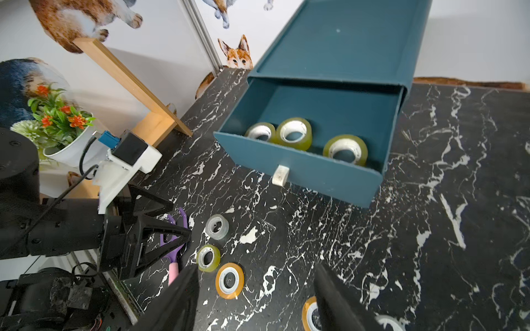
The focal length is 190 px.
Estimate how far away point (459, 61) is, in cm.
39.7
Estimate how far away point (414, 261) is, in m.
0.278
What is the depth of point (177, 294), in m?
0.072
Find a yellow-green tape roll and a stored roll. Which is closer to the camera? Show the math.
Yellow-green tape roll: at (205, 267), depth ≈ 35.6 cm
Stored roll: at (293, 127), depth ≈ 26.3 cm
Comparison: 26.3 < 35.6
Closer: stored roll
